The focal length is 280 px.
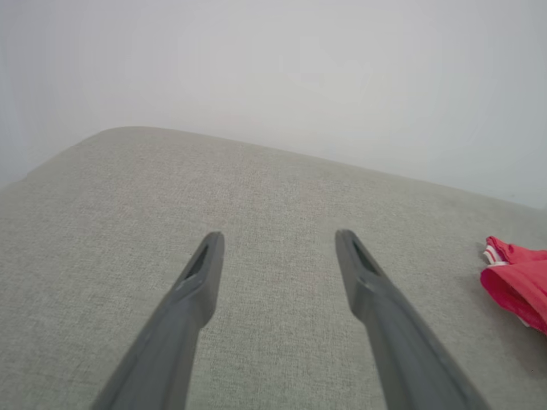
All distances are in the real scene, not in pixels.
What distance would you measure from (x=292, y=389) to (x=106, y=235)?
0.649ft

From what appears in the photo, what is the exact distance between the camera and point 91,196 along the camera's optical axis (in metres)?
0.295

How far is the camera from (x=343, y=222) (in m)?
0.308

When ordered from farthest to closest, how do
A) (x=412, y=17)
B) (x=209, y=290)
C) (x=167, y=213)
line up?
1. (x=412, y=17)
2. (x=167, y=213)
3. (x=209, y=290)

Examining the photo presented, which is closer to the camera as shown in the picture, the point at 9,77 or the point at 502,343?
the point at 502,343

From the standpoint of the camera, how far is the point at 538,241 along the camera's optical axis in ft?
1.090

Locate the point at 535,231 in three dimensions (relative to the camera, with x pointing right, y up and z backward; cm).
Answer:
(34.8, -3.6, -35.2)

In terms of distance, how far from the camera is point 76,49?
0.527m

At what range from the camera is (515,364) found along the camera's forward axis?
205 millimetres

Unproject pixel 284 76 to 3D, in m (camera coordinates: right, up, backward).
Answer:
(0.021, 0.257, -0.546)

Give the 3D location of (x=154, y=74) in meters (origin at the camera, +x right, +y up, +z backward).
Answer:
(-0.237, 0.261, -0.553)

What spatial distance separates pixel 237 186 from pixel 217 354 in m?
0.196

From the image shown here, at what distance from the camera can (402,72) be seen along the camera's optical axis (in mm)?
533

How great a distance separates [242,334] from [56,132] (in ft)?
2.245

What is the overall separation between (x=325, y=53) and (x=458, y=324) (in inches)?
19.24

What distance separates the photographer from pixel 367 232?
0.982 ft

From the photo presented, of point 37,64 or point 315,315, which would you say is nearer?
point 315,315

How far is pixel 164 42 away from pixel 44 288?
0.487 meters

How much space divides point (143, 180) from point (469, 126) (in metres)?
0.656

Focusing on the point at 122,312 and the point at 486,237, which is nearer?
the point at 122,312

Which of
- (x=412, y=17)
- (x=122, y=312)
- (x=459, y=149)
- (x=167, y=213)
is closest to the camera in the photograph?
(x=122, y=312)

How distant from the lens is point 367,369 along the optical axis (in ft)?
0.627

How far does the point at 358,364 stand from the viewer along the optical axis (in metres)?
0.193
